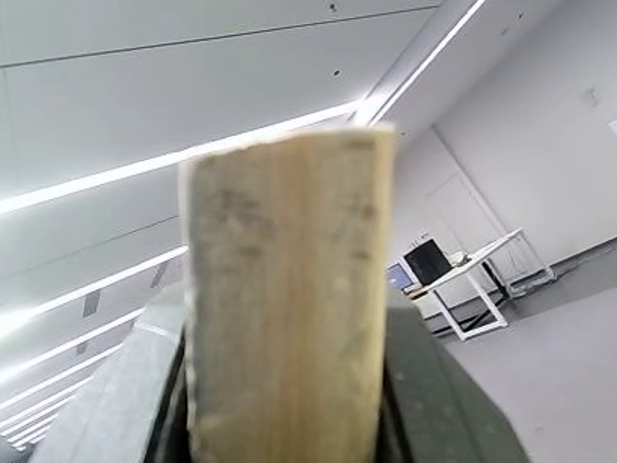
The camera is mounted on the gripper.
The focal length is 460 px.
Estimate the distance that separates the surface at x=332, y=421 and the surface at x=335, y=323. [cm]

Estimated: 1.3cm.

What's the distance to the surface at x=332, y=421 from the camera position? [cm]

The surface at x=332, y=421 sits about 6.2cm away.

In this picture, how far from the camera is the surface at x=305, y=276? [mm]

I'd say 62mm.

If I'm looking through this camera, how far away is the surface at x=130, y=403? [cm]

Roughly 6.0cm from the viewpoint.

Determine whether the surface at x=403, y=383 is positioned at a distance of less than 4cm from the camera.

no

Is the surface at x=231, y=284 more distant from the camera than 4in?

no

